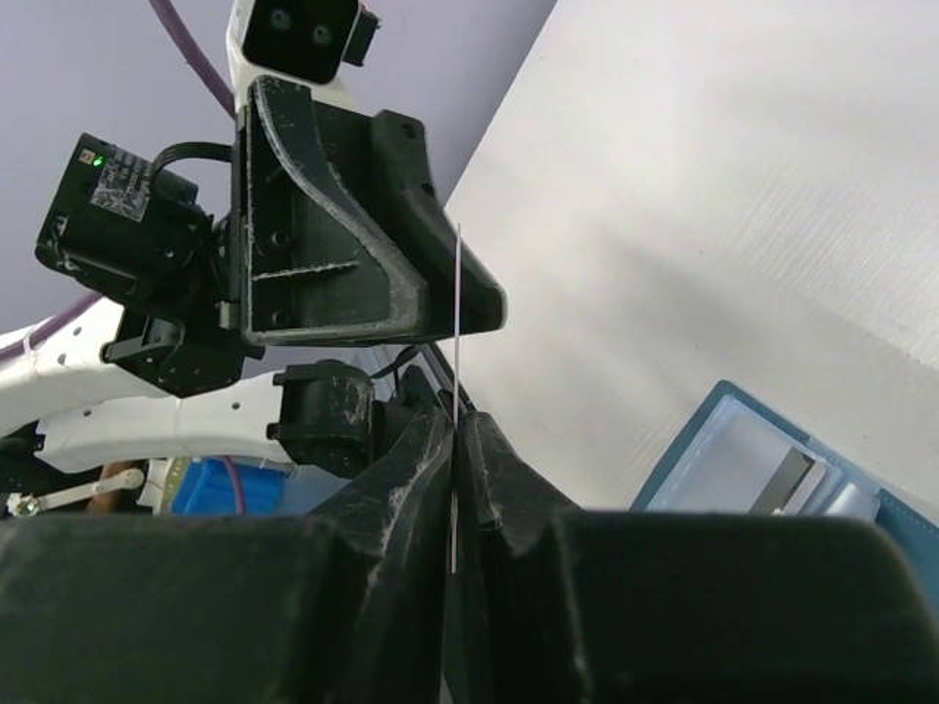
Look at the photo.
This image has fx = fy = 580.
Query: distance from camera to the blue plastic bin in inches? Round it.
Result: 25 inches
